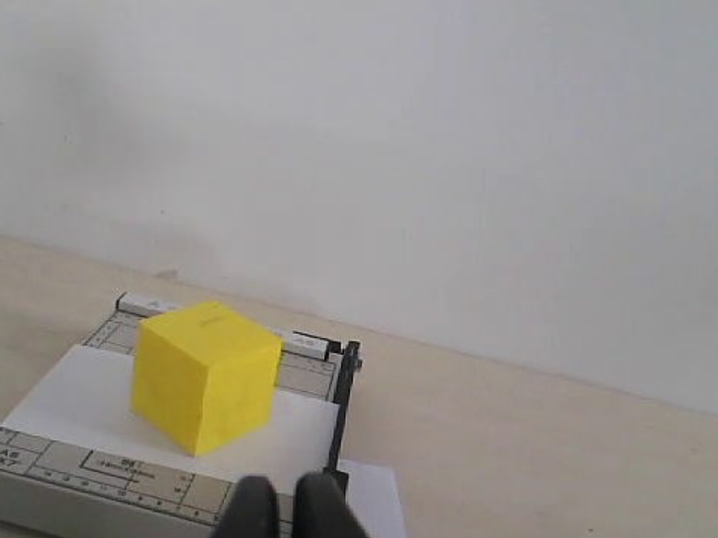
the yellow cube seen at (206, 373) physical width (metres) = 0.083
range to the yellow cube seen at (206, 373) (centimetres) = 39.4
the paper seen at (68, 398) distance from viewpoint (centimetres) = 45.0
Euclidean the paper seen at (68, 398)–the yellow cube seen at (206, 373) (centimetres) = 10.8
